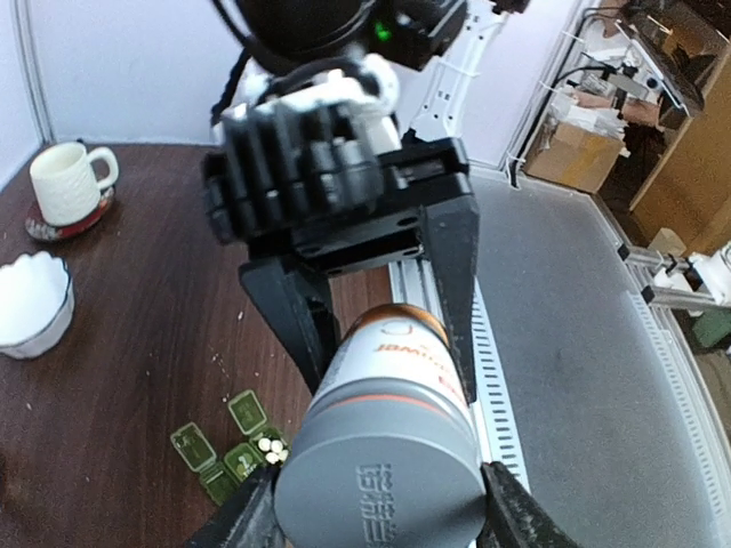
[request] Is the point at column 87, row 514 more distant from the camera than 20 cm? Reply YES or NO.
[reply] YES
[request] I need to know: is the point at column 89, row 389 nearer the camera than the point at column 395, row 330 is? Reply YES or NO.
[reply] NO
[request] Estimate the camera's range to the point at column 601, row 293. Use a full sentence.
[reply] The point at column 601, row 293 sits 59.0 cm from the camera.
[request] Please report the distance between the lens and the point at column 265, row 408. Use a full sentence.
[reply] The camera's distance to the point at column 265, row 408 comes out to 36.0 cm.
[request] Please report the distance between the lens and the point at column 262, row 191. Use a full sentence.
[reply] Looking through the camera, the point at column 262, row 191 is about 6.4 cm away.
[request] Work out how far the point at column 87, row 514 is from the point at column 89, row 389. Use a full sentence.
[reply] A straight line from the point at column 87, row 514 to the point at column 89, row 389 would be 13.0 cm long.
[request] Calculate the distance from the point at column 395, row 330 to the point at column 663, row 438. Use a full sentence.
[reply] The point at column 395, row 330 and the point at column 663, row 438 sit about 54.3 cm from each other.
